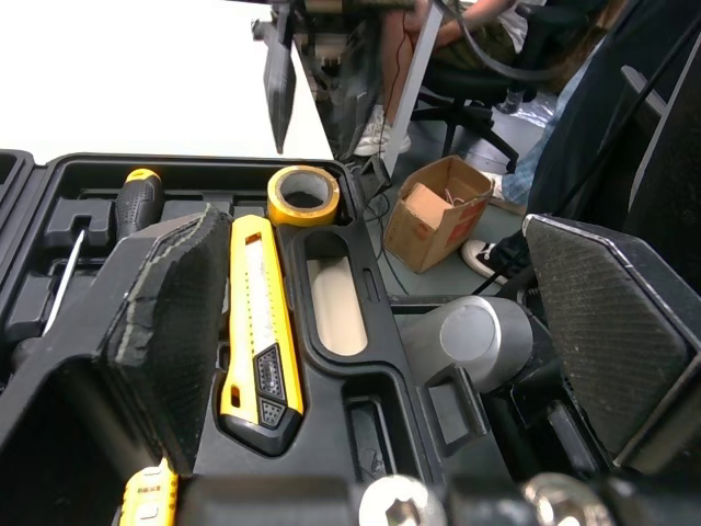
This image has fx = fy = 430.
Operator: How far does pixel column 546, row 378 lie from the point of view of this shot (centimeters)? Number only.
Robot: 33.6
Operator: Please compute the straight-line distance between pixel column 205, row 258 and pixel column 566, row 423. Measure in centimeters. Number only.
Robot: 32.1
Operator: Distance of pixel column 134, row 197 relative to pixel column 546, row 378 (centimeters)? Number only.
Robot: 32.1
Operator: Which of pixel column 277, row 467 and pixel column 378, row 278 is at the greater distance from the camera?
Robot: pixel column 378, row 278
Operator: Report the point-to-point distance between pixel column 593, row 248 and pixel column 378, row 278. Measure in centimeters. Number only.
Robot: 18.2
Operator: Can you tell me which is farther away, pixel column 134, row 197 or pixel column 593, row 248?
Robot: pixel column 134, row 197
